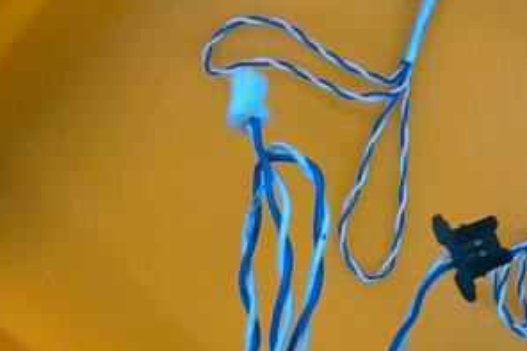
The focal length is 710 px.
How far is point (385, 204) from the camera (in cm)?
23.4
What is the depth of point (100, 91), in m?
0.231
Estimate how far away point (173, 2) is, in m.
0.222
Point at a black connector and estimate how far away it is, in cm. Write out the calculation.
Location: (465, 239)
Endpoints: (451, 260), (498, 240)
Span in the image = √((498 − 451)² + (260 − 240)²) = 51 px
Real span ≈ 1.7 cm
Distance from the camera = focal length × real span ÷ span in the image = 710 × 1.7 ÷ 51 = 23.7 cm
